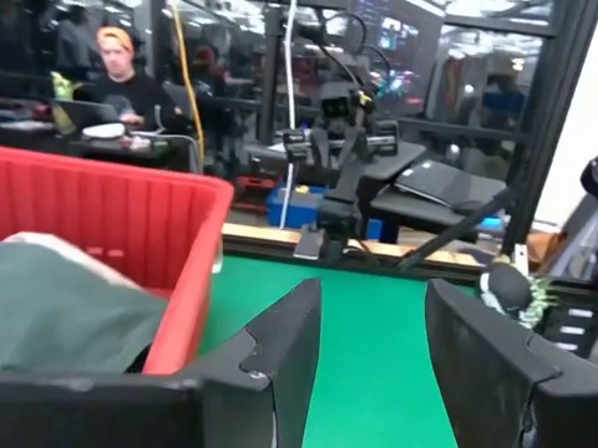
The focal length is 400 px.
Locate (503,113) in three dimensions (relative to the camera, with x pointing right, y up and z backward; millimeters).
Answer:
(1800, 969, -3420)

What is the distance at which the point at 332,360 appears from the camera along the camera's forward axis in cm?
58.7

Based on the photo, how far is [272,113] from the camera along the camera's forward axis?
1.239m

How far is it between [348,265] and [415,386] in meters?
0.336

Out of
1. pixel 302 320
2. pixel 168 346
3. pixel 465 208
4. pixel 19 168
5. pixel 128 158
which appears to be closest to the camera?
pixel 302 320

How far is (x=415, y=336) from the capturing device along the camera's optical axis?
654 mm

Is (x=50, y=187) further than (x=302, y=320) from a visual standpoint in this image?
Yes

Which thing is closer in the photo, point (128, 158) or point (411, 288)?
point (411, 288)

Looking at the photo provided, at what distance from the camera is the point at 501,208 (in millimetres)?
774

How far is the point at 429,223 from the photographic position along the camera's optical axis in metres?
1.022

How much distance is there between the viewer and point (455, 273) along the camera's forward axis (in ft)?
2.804

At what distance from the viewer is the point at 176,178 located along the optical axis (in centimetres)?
63.2

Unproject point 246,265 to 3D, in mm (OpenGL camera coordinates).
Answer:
(-106, -85, -829)

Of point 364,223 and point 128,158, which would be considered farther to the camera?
point 128,158

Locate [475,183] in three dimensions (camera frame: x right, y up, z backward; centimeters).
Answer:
(58.2, 13.4, -129.3)

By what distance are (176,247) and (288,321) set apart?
2.045 feet

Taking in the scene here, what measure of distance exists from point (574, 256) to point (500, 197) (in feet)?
1.733

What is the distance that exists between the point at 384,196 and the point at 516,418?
1.103 m

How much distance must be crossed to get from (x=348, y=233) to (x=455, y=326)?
73.4 cm

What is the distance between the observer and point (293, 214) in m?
1.120

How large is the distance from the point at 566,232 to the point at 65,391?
159.3 centimetres

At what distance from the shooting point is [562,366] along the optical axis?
58mm

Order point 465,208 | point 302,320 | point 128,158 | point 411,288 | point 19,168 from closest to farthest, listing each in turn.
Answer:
point 302,320
point 19,168
point 411,288
point 465,208
point 128,158
